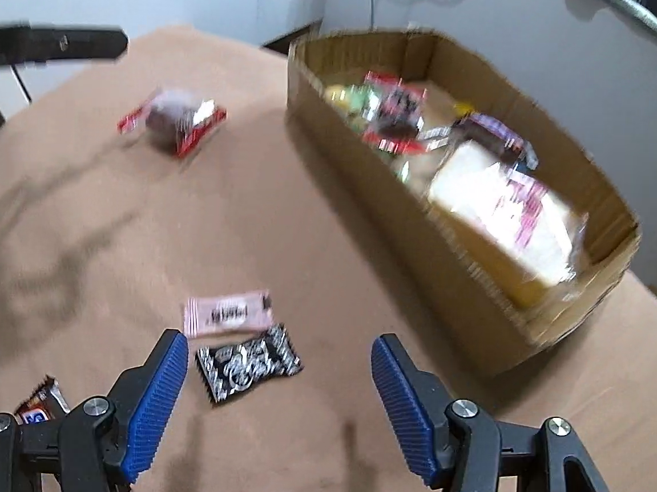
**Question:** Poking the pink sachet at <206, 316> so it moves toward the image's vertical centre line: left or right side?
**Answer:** Left

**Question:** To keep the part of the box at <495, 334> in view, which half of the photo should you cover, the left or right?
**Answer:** Left

